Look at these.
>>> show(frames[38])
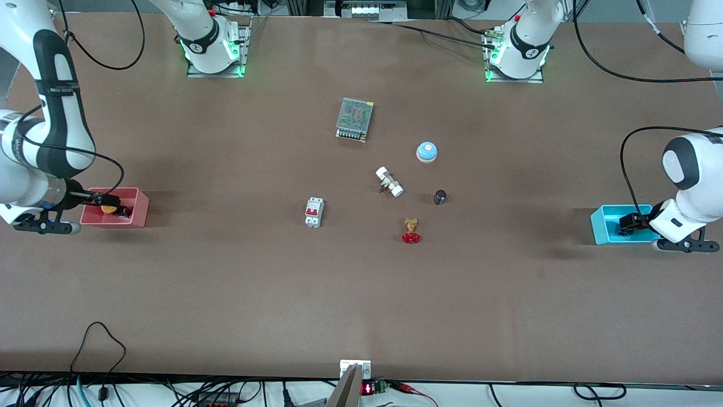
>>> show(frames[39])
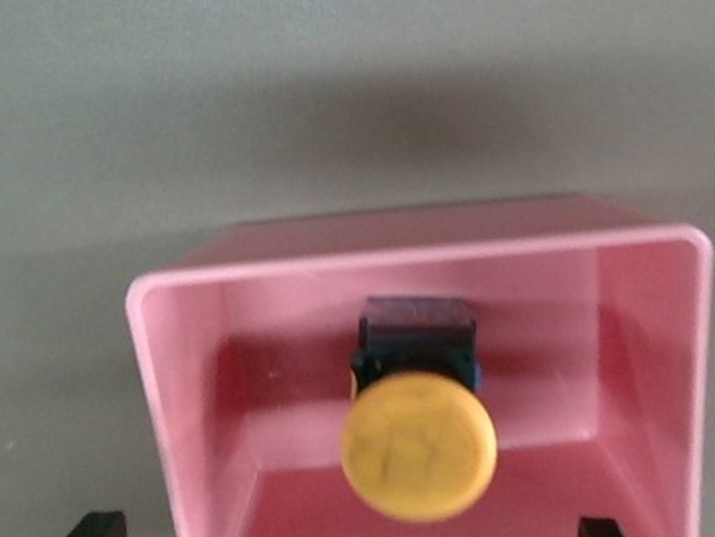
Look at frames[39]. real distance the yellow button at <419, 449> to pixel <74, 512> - 6.4 inches
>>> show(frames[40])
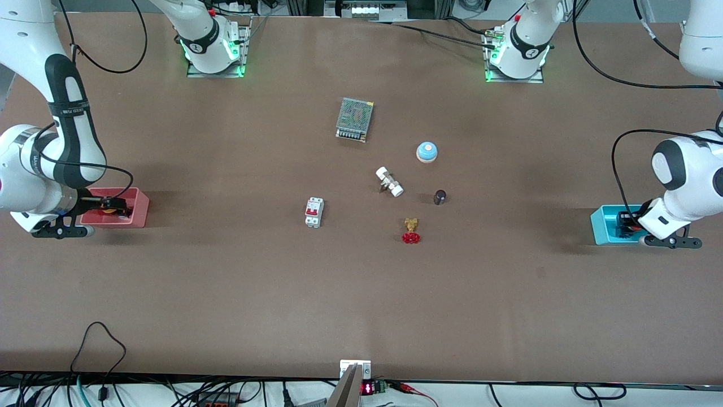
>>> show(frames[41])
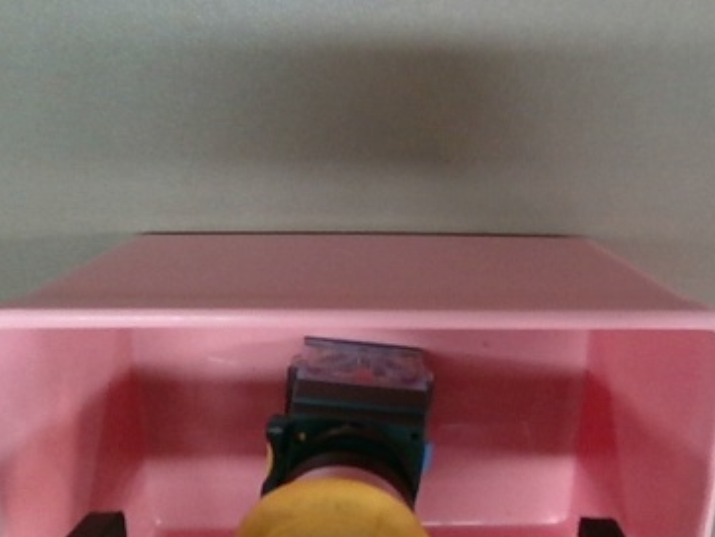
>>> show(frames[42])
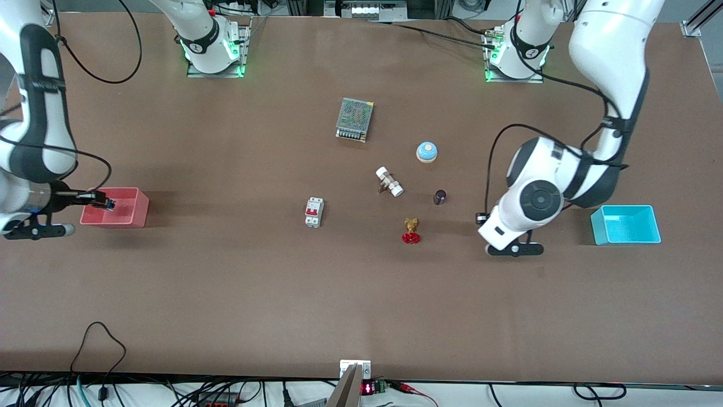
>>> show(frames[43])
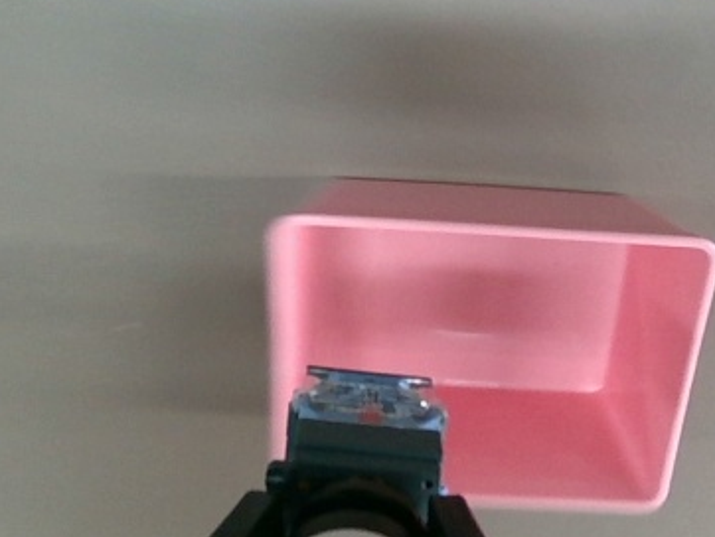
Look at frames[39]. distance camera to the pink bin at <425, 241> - 7.8 inches
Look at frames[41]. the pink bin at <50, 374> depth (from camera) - 6.6 inches
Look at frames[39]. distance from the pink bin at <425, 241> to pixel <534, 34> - 3.4 inches
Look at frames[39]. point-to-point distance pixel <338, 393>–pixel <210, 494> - 2.4 inches
